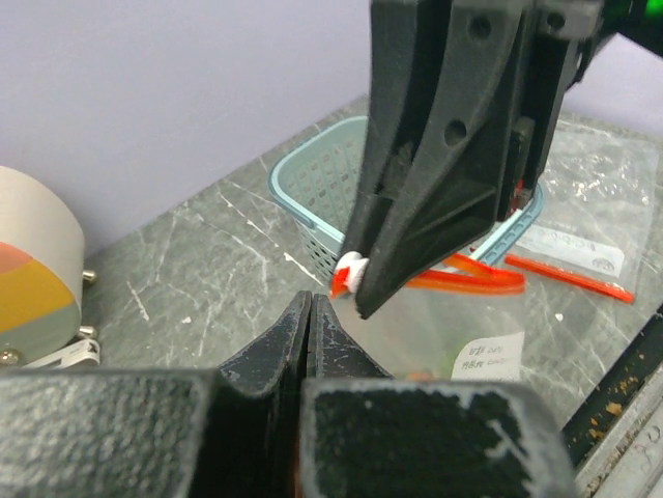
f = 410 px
[request] the depth at the zipper seen at 466,278 (centimetres)? No need to be exact.
[reply] approximately 22 centimetres
[request] I want to know how far the spot at 490,169 is from the camera. I need it in centimetres. No need to be exact.
[reply] approximately 17 centimetres
[request] Would you say the slider seen at 350,272 sits under 10 centimetres away from the camera?
[reply] no
[request] So how far away from us is the spot at 484,103 in this picture (centimetres)? No need to be exact.
[reply] approximately 13 centimetres
[request] What's the straight distance from the zipper seen at 466,278 over to the slider seen at 350,272 (centimetres)? No need to be exact.
[reply] approximately 8 centimetres
[request] Looking at this photo, what's the depth of the spot at 384,180 (centimetres)? No need to be exact.
[reply] approximately 17 centimetres
[request] Find the depth of the spot at 138,64. I need it in centimetres. No need to be exact.
[reply] approximately 63 centimetres
